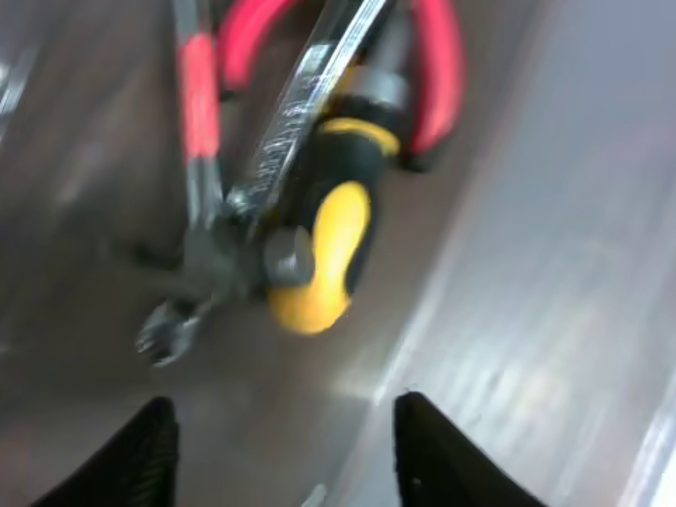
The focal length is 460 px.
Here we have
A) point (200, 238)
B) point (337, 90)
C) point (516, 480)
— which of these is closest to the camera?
point (337, 90)

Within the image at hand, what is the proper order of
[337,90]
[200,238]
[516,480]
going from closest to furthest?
[337,90] → [200,238] → [516,480]

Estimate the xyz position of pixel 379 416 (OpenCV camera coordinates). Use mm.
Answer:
(15, 60, 171)

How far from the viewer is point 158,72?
156mm

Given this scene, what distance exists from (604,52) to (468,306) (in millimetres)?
111

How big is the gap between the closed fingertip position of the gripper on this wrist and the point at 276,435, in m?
0.079

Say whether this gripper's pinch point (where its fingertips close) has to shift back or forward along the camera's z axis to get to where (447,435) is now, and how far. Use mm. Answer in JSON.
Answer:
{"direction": "back", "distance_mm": 20}

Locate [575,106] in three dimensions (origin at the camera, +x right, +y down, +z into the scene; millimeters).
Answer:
(90, -56, 181)

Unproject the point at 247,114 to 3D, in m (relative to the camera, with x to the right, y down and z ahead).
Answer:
(-0.032, -0.049, 0.160)

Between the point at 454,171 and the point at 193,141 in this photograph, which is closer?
the point at 193,141

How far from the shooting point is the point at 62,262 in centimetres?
15.2

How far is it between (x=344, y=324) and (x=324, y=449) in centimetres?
4.7

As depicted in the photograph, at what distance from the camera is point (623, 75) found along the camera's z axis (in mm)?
184

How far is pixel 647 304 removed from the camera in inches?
7.36

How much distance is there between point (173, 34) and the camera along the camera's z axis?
15.7 cm

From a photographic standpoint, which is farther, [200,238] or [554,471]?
[554,471]

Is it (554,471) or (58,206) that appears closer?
(58,206)

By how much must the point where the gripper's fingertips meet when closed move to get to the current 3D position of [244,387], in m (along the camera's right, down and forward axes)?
(-0.026, 0.015, 0.068)

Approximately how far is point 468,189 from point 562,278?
0.166 feet

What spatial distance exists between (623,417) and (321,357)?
122 mm

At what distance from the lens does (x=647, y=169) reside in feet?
0.611

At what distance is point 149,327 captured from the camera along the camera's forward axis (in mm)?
157

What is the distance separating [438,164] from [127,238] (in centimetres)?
11.6

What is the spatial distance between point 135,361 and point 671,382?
0.205 meters

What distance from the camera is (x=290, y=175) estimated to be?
141 millimetres

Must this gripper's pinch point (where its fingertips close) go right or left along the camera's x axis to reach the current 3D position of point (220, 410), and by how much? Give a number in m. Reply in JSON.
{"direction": "left", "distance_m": 0.034}

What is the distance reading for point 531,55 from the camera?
17.8cm
